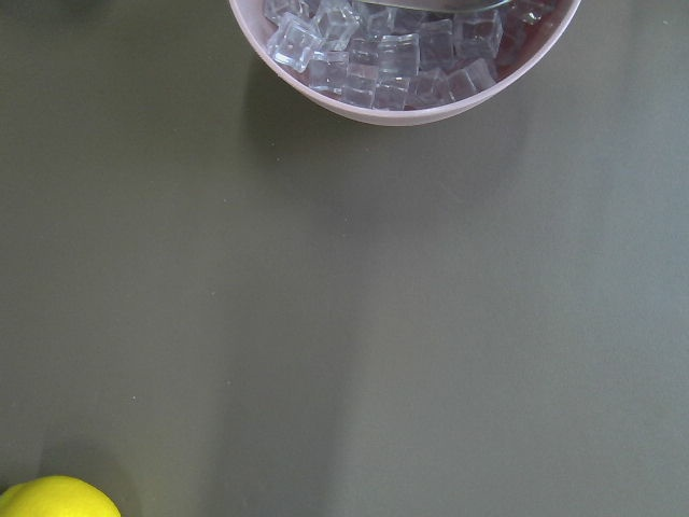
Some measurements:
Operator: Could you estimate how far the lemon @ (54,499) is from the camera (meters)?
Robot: 0.316
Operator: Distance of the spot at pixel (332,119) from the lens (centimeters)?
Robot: 36.3
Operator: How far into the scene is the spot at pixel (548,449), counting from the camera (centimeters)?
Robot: 33.4
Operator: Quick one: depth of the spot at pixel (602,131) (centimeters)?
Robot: 34.5
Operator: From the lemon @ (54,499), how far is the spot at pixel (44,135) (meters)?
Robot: 0.262
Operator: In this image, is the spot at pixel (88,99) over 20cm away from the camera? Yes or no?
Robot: yes
